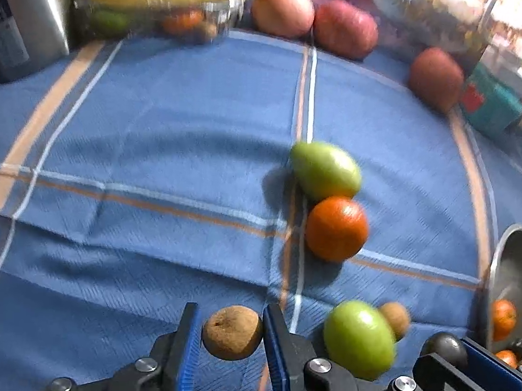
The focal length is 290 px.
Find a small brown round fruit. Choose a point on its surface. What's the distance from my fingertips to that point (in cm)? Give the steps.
Where the fingertips would meet: at (228, 309), depth ≈ 13.1 cm
Small brown round fruit: at (232, 332), depth ≈ 10.9 cm
Forward = object depth - fingertip depth = 10.9 - 13.1 = -2.2 cm
Right of the fingertips ≈ 0.2 cm
Down from the fingertips ≈ 0.4 cm
Distance = sqrt(forward^2 + right^2 + down^2) = sqrt((-2.2)^2 + 0.2^2 + 0.4^2) = 2.2 cm
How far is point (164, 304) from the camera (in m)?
0.157
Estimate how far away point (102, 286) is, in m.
0.156
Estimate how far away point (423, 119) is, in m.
0.245
